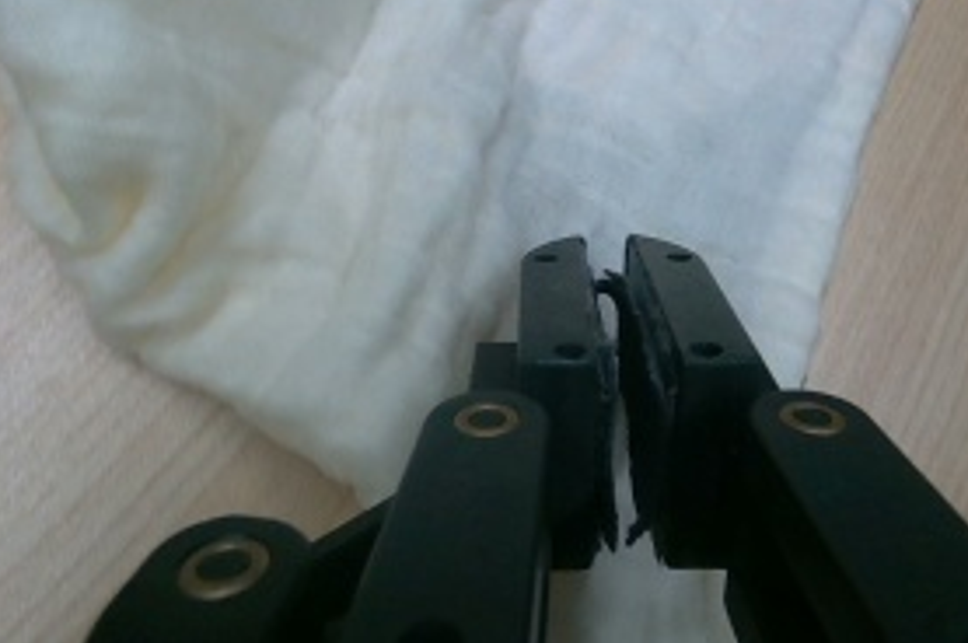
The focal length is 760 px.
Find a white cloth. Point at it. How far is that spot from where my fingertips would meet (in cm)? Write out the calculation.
Where the fingertips would meet: pixel (620, 328), depth ≈ 11.2 cm
White cloth: pixel (354, 92), depth ≈ 11.5 cm
Forward = object depth - fingertip depth = 11.5 - 11.2 = 0.3 cm
Right of the fingertips ≈ -4.0 cm
Down from the fingertips ≈ -3.6 cm
Total distance = √(forward² + right² + down²) = √(0.3² + (-4.0)² + (-3.6)²) = 5.4 cm
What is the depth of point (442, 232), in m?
0.10
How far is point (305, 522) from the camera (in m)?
0.09
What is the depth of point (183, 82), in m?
0.10
